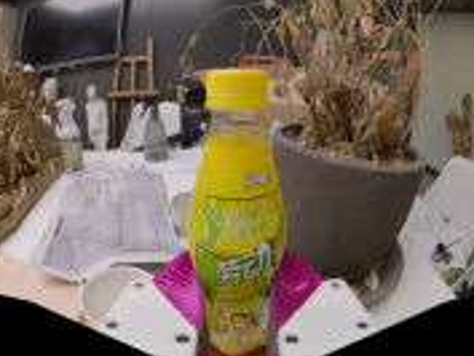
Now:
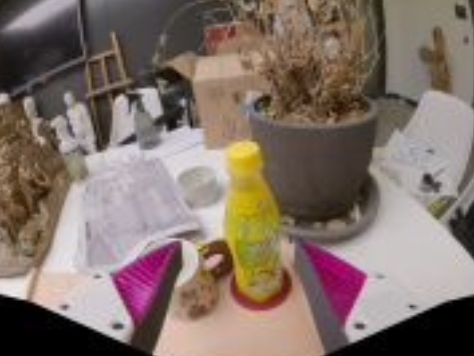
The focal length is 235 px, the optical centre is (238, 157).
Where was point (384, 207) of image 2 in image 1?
[403, 277]
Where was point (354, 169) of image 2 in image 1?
[389, 229]
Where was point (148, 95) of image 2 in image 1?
[169, 108]
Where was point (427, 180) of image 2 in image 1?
[439, 250]
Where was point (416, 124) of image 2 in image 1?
[436, 191]
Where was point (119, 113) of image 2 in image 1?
[136, 121]
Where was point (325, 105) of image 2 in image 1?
[368, 145]
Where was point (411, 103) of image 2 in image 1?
[431, 171]
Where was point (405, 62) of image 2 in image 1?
[431, 129]
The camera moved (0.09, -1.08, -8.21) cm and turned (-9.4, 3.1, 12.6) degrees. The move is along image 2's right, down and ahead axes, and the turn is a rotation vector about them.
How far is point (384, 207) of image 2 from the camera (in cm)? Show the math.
Same point in image 1: (403, 277)
Lens distortion: too large to triangulate
Estimated depth ≈ 40.7 cm
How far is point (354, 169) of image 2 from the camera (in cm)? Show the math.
Same point in image 1: (389, 229)
Lens distortion: too large to triangulate
Estimated depth ≈ 32.5 cm
